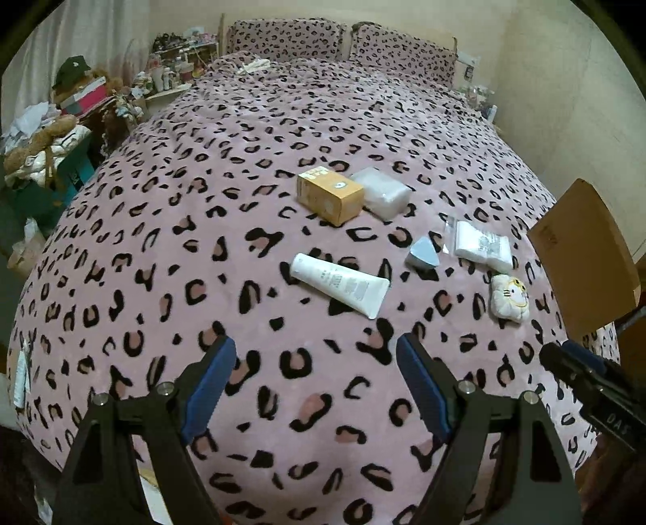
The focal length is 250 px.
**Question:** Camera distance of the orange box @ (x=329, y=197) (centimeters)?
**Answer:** 29.9 cm

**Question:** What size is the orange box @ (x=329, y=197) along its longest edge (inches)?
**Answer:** 3.9 in

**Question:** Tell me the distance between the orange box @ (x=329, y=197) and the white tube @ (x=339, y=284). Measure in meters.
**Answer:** 0.113 m

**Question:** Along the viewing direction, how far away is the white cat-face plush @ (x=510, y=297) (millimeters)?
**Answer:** 252 mm

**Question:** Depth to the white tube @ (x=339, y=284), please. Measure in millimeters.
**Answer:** 259 mm

